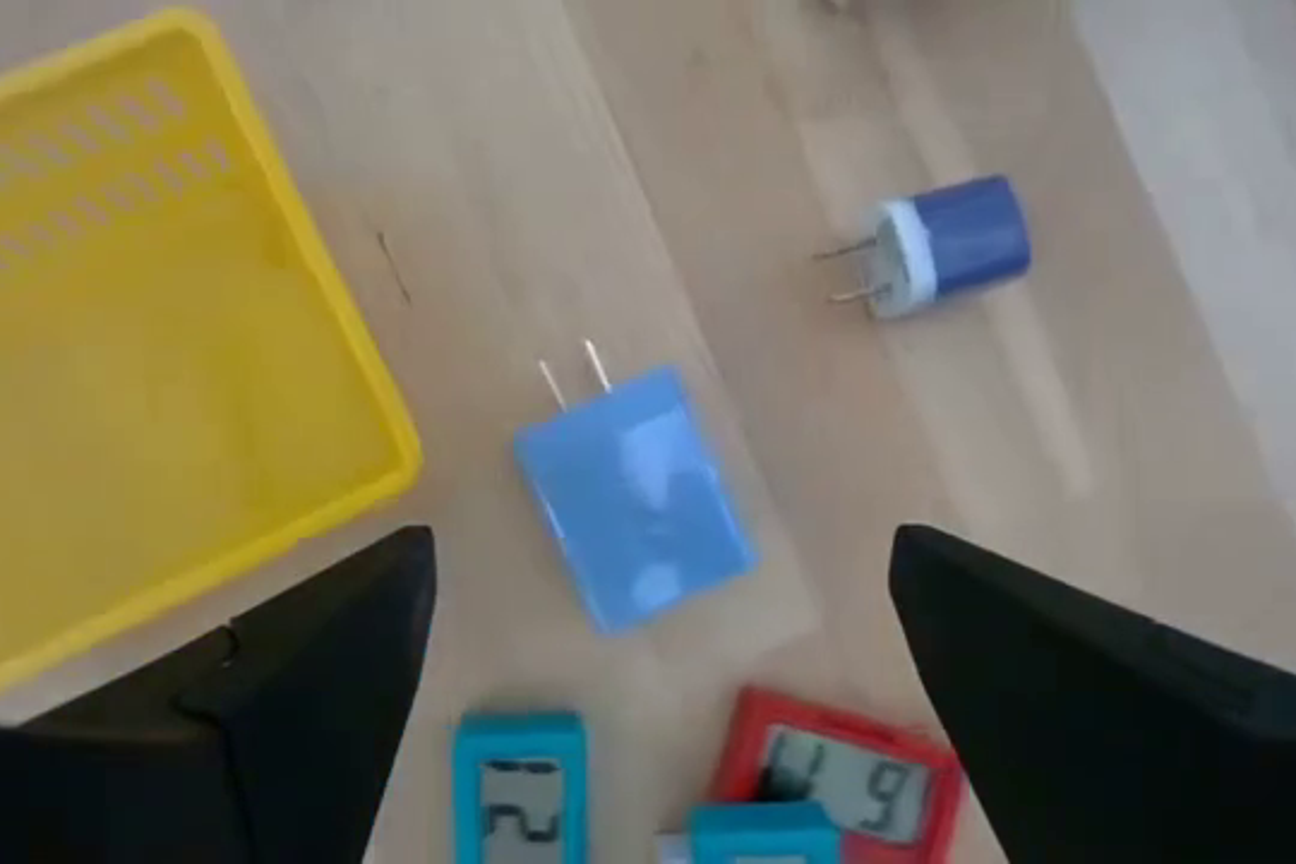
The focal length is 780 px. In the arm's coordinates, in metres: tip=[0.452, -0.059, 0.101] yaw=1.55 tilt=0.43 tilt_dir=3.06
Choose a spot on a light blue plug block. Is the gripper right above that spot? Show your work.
Light blue plug block: pixel (634, 502)
Where the gripper would land: (636, 526)
Offset right in the picture ≈ -0.001 m
Offset up in the picture ≈ 0.005 m
Picture right, in the arm's axes = (cos(yaw), sin(yaw)) = (cos(1.55), sin(1.55)) = (0.021, 1.000)
Picture up, in the arm's axes = (-sin(yaw), cos(yaw)) = (-1.000, 0.021)
Move = offset right × picture right + offset up × picture up = -0.001 × (0.021, 1.000) + 0.005 × (-1.000, 0.021) = (-0.005, -0.001) m
Goal = tip + move = (0.452, -0.059) + (-0.005, -0.001) = (0.447, -0.060) m
Length of the move = √((-0.005)² + (-0.001)²) = 0.005 m
Lined up (within 0.02 m)? 0.005 < 0.02, so yes
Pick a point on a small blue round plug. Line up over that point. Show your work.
Small blue round plug: pixel (946, 248)
Where the gripper would land: (636, 526)
Offset right in the picture ≈ 0.079 m
Offset up in the picture ≈ 0.071 m
Picture right, in the arm's axes = (cos(yaw), sin(yaw)) = (cos(1.55), sin(1.55)) = (0.021, 1.000)
Picture up, in the arm's axes = (-sin(yaw), cos(yaw)) = (-1.000, 0.021)
Move = offset right × picture right + offset up × picture up = 0.079 × (0.021, 1.000) + 0.071 × (-1.000, 0.021) = (-0.069, 0.080) m
Goal = tip + move = (0.452, -0.059) + (-0.069, 0.080) = (0.383, 0.021) m
Length of the move = √((-0.069)² + 0.080²) = 0.106 m
Lined up before moving (within 0.02 m)? 0.106 ≥ 0.02, so no
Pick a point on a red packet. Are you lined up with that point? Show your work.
Red packet: pixel (843, 774)
Where the gripper would land: (636, 526)
Offset right in the picture ≈ 0.057 m
Offset up in the picture ≈ -0.068 m
Picture right, in the arm's axes = (cos(yaw), sin(yaw)) = (cos(1.55), sin(1.55)) = (0.021, 1.000)
Picture up, in the arm's axes = (-sin(yaw), cos(yaw)) = (-1.000, 0.021)
Move = offset right × picture right + offset up × picture up = 0.057 × (0.021, 1.000) + (-0.068) × (-1.000, 0.021) = (0.069, 0.056) m
Goal = tip + move = (0.452, -0.059) + (0.069, 0.056) = (0.521, -0.003) m
Length of the move = √(0.069² + 0.056²) = 0.089 m
Lined up (within 0.02 m)? 0.089 ≥ 0.02, so no
